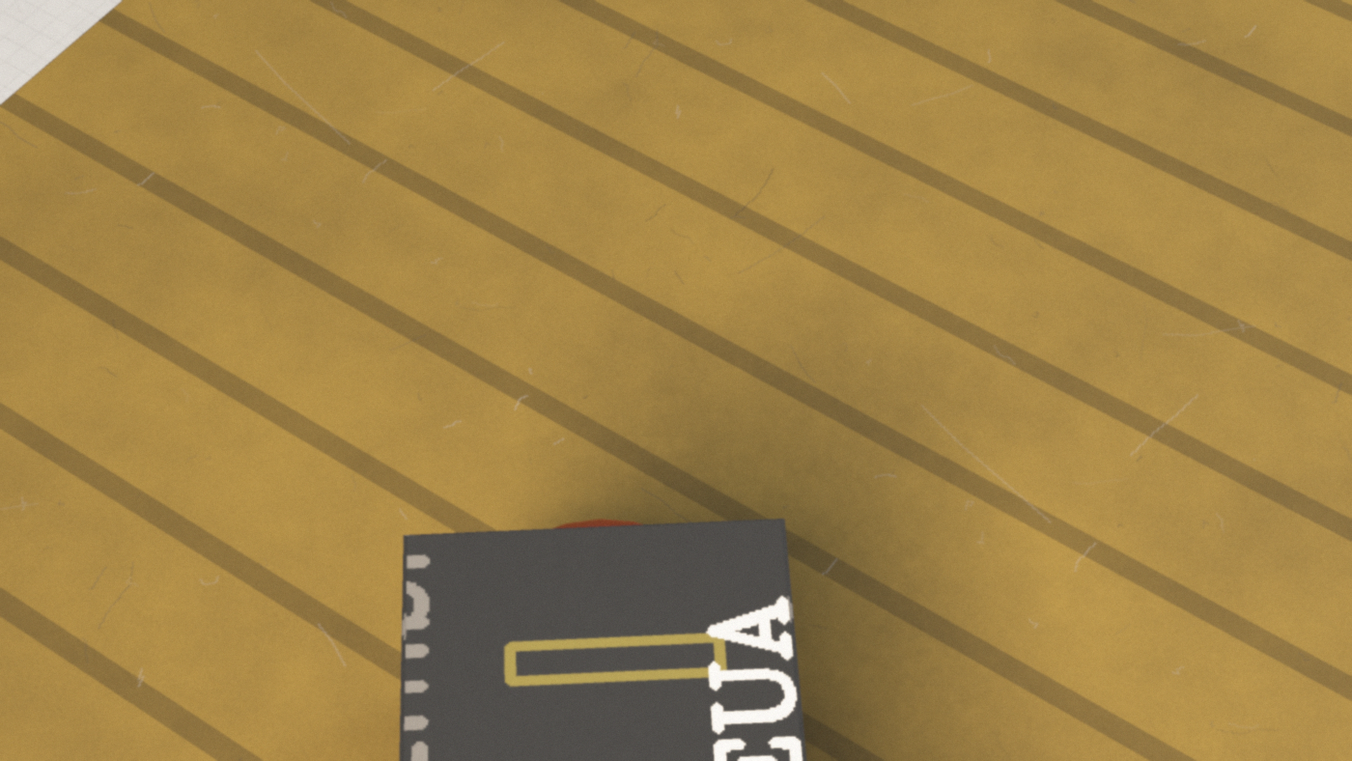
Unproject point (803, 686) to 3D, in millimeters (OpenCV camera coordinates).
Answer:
(30, 72, 607)

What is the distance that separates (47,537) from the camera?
0.63 metres

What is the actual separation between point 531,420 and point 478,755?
25.0 cm

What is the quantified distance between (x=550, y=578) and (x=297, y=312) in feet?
0.86

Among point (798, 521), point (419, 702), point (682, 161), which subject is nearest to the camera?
point (419, 702)

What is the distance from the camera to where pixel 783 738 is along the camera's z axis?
41.1 cm

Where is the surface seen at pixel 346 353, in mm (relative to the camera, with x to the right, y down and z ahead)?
(-86, -7, 668)

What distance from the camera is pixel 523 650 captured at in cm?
42.1

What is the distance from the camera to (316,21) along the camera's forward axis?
29.20 inches

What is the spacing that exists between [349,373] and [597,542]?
242 millimetres

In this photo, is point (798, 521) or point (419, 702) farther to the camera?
point (798, 521)

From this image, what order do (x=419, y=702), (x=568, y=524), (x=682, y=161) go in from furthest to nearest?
(x=682, y=161)
(x=568, y=524)
(x=419, y=702)

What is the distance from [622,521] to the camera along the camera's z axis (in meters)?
0.57

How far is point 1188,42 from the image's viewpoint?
73.5 cm

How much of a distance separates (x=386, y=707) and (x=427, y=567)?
0.18 m

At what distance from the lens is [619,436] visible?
651mm

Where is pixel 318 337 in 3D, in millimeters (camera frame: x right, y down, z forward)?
(-93, -11, 671)

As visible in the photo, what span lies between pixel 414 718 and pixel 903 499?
24.7cm

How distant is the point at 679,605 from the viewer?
427 mm

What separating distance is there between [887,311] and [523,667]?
0.28 m

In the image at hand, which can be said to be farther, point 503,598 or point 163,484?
point 163,484

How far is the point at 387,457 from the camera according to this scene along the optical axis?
64.8 cm

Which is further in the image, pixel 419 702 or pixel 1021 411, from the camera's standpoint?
pixel 1021 411
